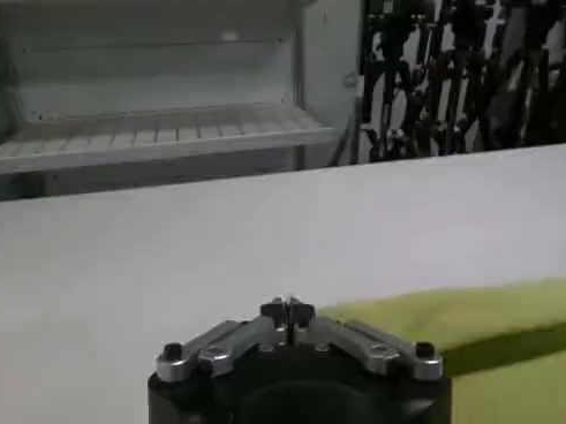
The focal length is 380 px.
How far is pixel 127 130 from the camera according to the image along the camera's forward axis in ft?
3.52

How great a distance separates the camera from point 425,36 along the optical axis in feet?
3.41

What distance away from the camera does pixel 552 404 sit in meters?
0.23

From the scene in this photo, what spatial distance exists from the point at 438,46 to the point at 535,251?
97.9 centimetres

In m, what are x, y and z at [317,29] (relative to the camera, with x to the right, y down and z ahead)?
(0.112, -0.606, 1.273)

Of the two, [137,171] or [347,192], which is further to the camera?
[137,171]

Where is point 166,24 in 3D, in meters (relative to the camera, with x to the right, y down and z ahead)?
(-0.363, -0.581, 1.165)

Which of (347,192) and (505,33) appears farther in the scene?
(505,33)

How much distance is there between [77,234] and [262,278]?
228 mm

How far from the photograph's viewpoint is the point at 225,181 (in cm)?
56.0

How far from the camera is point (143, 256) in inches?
14.93

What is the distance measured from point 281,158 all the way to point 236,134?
37.2 centimetres

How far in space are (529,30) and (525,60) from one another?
0.09 metres

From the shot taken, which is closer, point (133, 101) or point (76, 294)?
point (76, 294)

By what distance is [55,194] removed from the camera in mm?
1224

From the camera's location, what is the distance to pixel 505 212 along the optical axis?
18.35 inches

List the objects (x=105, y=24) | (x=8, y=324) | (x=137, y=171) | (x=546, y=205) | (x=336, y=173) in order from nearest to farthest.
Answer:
1. (x=8, y=324)
2. (x=546, y=205)
3. (x=336, y=173)
4. (x=105, y=24)
5. (x=137, y=171)

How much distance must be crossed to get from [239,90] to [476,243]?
1.07m

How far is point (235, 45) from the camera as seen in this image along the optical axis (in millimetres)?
1247

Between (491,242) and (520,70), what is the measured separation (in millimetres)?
1262

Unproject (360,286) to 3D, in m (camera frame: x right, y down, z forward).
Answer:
(0.067, 0.065, 0.337)

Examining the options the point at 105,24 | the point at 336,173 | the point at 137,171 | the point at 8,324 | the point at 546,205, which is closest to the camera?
the point at 8,324

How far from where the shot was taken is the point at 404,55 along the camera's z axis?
43.46 inches
